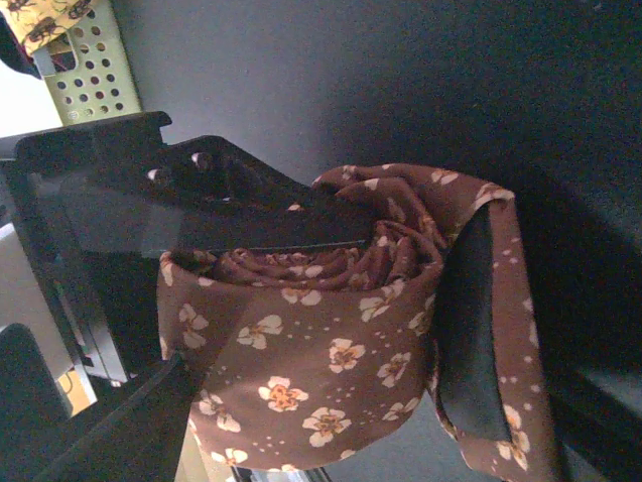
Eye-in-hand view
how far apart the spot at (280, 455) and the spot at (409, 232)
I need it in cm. That's roughly 6.2 centimetres.
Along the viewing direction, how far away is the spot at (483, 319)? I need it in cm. Maybe 7.7 centimetres.
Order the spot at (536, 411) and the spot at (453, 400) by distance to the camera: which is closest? The spot at (536, 411) is the nearer one.
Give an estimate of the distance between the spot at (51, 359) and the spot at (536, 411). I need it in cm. That's roughly 14.1 centimetres.
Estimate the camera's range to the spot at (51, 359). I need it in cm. Approximately 12.9 centimetres.
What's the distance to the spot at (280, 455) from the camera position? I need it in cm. Roughly 9.6 centimetres.
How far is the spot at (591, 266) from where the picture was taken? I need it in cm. Close to 7.2 centimetres.
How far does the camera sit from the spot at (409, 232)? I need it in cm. About 9.0 centimetres from the camera.
